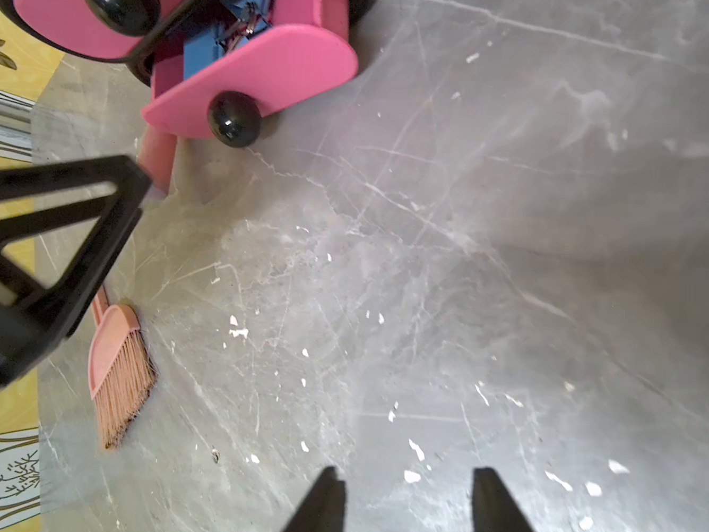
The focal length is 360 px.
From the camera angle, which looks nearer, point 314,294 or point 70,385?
point 314,294

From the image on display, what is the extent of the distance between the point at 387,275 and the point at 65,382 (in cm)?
54.3

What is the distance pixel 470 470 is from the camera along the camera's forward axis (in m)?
0.161

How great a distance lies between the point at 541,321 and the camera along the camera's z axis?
0.145 meters

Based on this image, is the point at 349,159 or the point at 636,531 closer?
the point at 636,531

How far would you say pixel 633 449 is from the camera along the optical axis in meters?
0.121

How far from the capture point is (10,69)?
25.10 inches

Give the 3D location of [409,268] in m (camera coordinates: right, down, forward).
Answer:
(0.031, 0.002, 0.190)

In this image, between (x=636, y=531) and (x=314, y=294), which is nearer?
(x=636, y=531)

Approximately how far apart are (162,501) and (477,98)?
40.3 centimetres

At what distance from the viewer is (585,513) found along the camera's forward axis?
129mm

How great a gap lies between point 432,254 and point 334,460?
13.2cm

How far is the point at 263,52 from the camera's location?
195 mm

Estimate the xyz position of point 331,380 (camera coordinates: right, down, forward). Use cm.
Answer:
(-1.2, 6.6, 22.2)

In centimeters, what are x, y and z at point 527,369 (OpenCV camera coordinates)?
(7.7, 4.2, 14.8)

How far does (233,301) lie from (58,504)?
46.7cm

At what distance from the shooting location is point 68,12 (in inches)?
8.88

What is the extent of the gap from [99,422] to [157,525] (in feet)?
0.437

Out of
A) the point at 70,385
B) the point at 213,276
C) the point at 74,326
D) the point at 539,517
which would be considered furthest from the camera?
the point at 70,385

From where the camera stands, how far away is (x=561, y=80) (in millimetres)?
147

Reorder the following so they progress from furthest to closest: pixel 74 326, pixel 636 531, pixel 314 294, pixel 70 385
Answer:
pixel 70 385 → pixel 314 294 → pixel 74 326 → pixel 636 531

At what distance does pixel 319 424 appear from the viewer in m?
0.226

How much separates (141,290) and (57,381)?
0.283 m
